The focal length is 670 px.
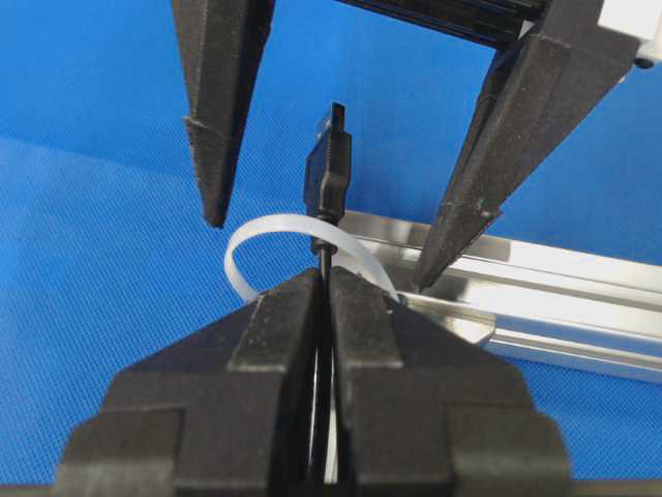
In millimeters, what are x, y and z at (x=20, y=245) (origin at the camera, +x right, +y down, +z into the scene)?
(-105, -4, 231)

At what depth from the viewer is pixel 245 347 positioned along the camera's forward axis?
3.99 inches

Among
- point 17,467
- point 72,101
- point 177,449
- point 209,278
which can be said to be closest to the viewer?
point 177,449

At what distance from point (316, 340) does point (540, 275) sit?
10.2 cm

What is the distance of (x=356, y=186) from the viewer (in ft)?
0.85

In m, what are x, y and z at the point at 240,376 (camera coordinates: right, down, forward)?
(-0.012, 0.016, 0.090)

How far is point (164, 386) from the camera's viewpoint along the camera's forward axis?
0.09 meters

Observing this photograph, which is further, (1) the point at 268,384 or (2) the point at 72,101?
(2) the point at 72,101

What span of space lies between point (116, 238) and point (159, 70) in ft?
0.28

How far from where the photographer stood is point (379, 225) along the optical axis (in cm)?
21.6

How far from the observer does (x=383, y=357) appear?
3.82 inches

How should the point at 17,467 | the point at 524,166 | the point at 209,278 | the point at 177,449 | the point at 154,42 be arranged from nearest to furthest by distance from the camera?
the point at 177,449 < the point at 524,166 < the point at 17,467 < the point at 209,278 < the point at 154,42

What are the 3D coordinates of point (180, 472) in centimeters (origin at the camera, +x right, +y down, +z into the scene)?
(-1.7, 2.5, 7.7)

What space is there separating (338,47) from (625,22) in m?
0.20

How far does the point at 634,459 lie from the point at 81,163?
21.7 cm

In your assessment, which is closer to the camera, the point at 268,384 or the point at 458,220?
the point at 268,384

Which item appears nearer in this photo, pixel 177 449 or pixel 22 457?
pixel 177 449

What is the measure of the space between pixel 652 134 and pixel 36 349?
0.26 meters

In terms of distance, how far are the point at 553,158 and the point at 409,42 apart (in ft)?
0.28

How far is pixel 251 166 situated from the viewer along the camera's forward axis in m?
0.26

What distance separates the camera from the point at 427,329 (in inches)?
4.37

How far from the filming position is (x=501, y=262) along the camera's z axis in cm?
21.2

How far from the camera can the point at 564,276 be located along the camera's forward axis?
212mm
